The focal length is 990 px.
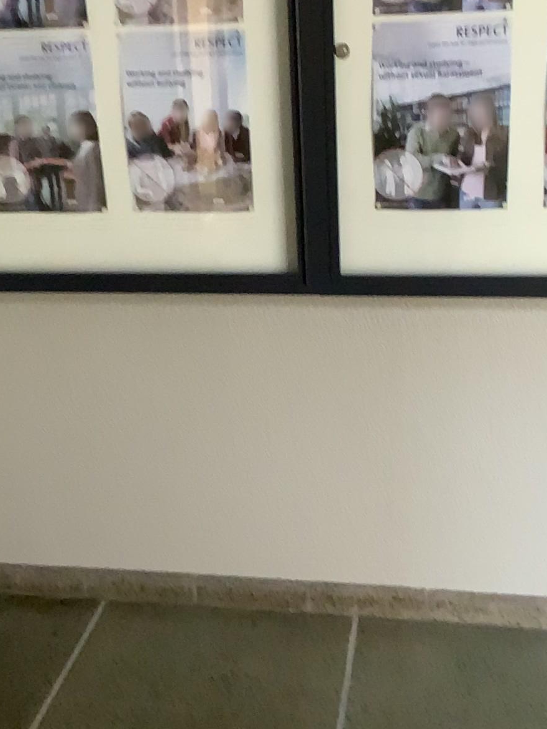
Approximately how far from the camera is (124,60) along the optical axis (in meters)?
2.24

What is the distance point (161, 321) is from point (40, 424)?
46 cm

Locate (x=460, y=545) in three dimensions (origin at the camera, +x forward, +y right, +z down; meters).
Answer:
(2.56, 0.47, 0.45)

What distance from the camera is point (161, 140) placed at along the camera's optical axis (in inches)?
90.5

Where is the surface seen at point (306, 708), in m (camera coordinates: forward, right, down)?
(2.32, 0.07, 0.77)

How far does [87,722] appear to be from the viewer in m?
2.31

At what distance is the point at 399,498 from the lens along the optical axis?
2.54m

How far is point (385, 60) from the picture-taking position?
2.14 m

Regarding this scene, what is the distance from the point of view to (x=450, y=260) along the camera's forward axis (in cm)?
230

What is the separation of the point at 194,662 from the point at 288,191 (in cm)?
116

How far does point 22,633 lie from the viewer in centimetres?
262

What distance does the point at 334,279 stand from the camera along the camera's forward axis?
2.36 metres

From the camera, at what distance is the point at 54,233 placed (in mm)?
2434

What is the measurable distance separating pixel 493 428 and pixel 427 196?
1.97ft

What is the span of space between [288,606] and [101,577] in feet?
1.70

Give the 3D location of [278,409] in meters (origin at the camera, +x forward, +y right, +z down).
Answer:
(2.51, 0.01, 0.11)

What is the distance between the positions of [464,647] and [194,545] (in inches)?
29.1
